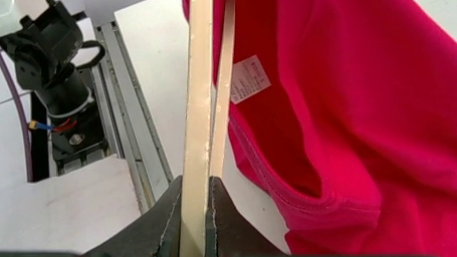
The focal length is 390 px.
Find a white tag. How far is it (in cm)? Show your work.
Location: (250, 80)
Opposite edges: (237, 63), (253, 95)
Span in pixels = √((253 - 237)² + (95 - 63)²) = 36 px
Actual span ≈ 2.2 cm
Distance = focal length · actual span / span in pixels = 390 · 2.2 / 36 = 23.8 cm
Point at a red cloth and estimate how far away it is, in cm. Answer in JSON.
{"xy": [378, 131], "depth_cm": 28.6}
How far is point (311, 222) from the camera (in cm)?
27.0
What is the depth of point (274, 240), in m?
0.348
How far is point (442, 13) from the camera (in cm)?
52.8
